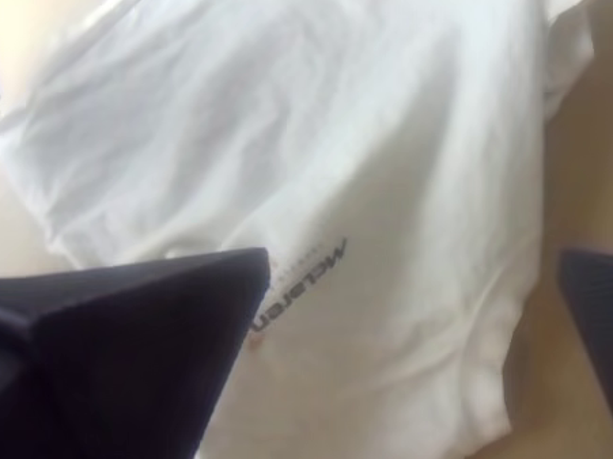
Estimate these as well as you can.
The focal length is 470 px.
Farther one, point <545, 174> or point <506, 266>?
point <545, 174>
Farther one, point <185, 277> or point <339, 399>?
point <339, 399>
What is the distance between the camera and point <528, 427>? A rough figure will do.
27 cm
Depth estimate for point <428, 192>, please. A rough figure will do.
29 cm
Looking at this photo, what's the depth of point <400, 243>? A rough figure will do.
29 cm
